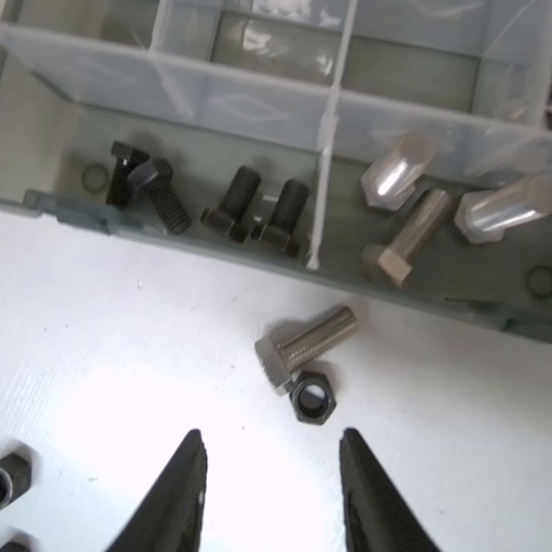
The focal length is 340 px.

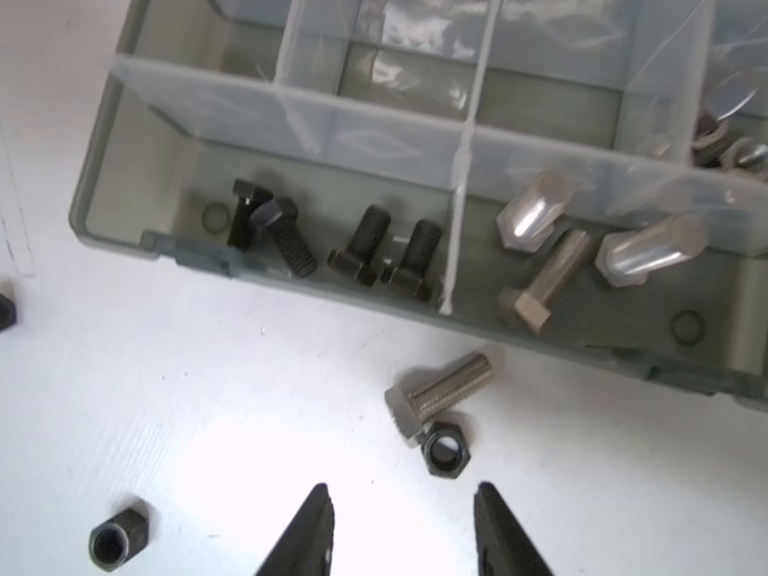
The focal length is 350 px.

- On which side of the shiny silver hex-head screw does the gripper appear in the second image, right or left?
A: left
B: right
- A: left
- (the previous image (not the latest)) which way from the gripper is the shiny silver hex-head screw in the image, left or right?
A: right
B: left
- A: right
